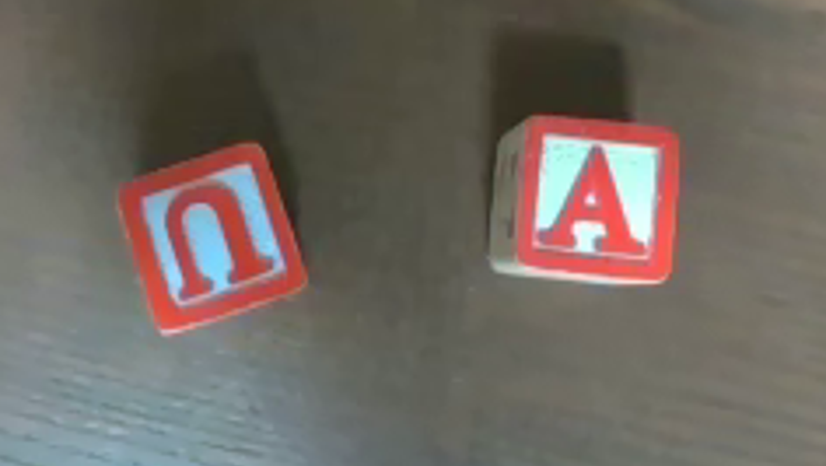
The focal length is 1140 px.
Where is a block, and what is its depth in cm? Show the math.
Location: (201, 208)
Edge pixels: (186, 165), (236, 315)
Apparent span = √((236 − 186)² + (315 − 165)²) = 158 px
Actual span ≈ 3.0 cm
Depth = focal length × actual span / apparent span = 1140 × 3.0 / 158 = 21.6 cm
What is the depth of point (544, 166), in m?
0.22
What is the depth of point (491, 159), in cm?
24.9
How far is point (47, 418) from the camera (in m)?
0.24
